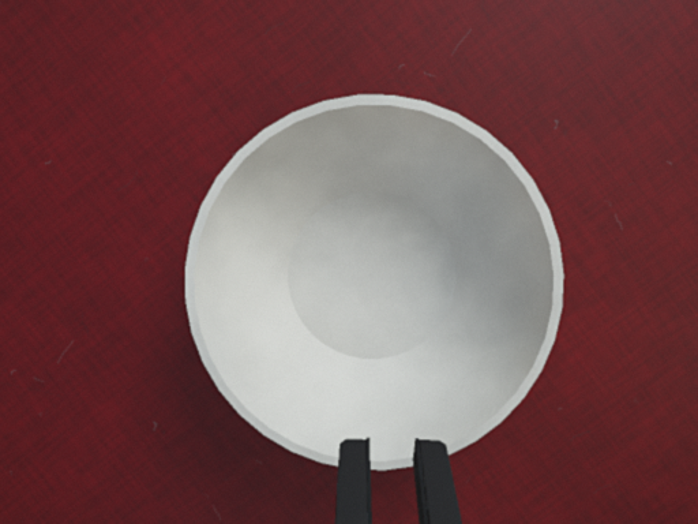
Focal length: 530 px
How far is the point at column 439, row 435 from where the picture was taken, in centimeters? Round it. 18 cm.
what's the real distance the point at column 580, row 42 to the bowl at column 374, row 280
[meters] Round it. 0.12 m.
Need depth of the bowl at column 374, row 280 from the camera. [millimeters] 202 mm.
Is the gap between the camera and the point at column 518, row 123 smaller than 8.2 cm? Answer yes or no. No.
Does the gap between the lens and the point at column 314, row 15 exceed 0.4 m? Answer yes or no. No.
